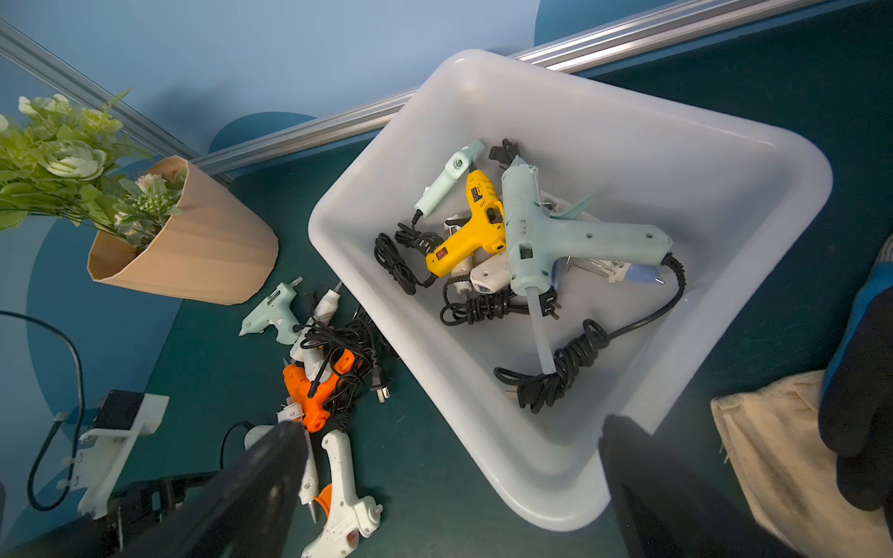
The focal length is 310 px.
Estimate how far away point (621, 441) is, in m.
0.080
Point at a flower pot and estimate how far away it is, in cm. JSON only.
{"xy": [209, 258], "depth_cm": 46.2}
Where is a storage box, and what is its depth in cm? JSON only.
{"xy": [721, 179], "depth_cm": 26.1}
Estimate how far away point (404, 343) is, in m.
0.279
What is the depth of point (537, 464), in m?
0.238
